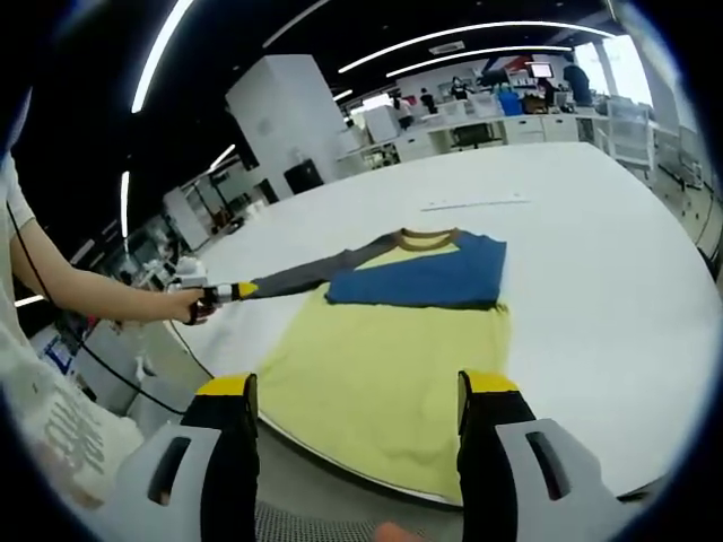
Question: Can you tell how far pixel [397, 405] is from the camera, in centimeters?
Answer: 23 cm

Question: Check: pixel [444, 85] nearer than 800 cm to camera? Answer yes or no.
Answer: Yes

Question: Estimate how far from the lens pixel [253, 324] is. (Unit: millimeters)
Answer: 486 mm

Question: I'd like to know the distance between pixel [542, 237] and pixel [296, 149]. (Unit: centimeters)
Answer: 310 cm

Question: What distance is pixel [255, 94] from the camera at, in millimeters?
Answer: 2382 mm

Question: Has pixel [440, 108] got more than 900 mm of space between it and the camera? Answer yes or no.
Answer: Yes

